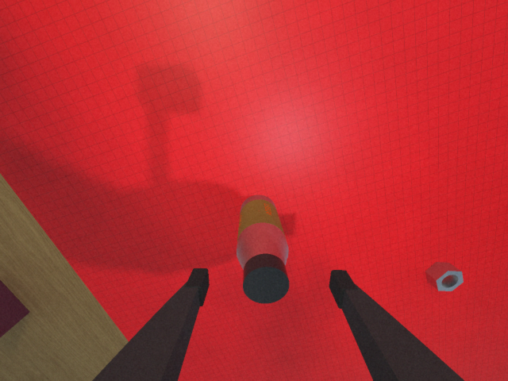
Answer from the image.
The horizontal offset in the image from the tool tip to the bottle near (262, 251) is 0.2 inches left.
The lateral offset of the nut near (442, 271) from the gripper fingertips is 9.0 inches right.
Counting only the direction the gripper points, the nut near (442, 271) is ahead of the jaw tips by 3.8 inches.
